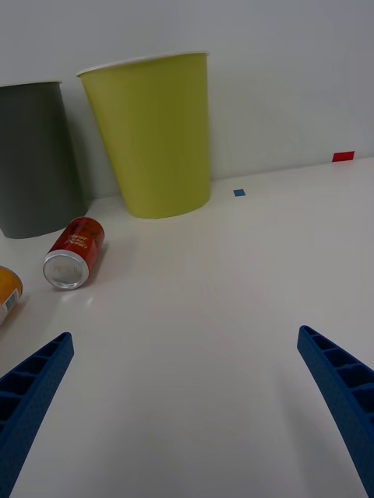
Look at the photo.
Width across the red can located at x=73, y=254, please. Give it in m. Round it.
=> 0.05 m
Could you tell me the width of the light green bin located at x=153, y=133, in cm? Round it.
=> 17 cm
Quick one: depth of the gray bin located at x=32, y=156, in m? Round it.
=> 0.47 m
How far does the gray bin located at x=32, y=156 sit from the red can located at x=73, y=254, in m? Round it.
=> 0.23 m
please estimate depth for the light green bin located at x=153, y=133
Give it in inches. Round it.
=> 17 in
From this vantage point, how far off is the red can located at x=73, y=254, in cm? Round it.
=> 33 cm
